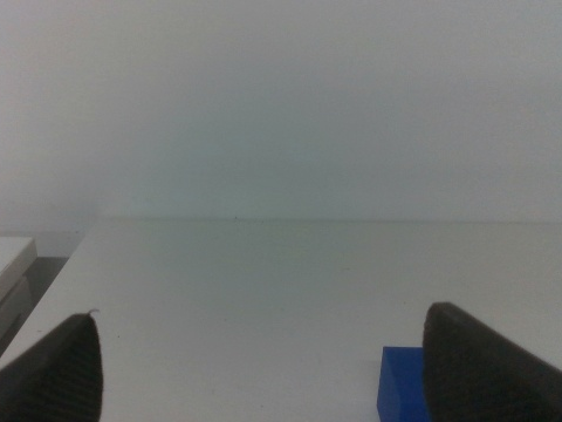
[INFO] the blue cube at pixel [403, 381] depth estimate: 33 cm
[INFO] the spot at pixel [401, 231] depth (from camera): 63 cm
